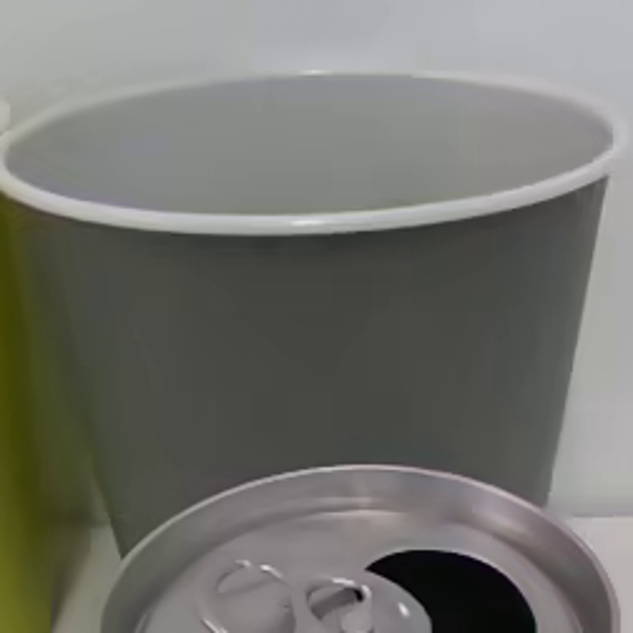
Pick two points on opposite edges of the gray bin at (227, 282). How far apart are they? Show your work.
True span ≈ 16.9 cm
Opposite edges: (50, 329), (589, 267)
Span in pixels = √((589 - 50)² + (329 - 267)²) = 543 px
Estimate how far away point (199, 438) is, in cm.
29.0
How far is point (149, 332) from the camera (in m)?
0.272
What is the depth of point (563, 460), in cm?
51.8
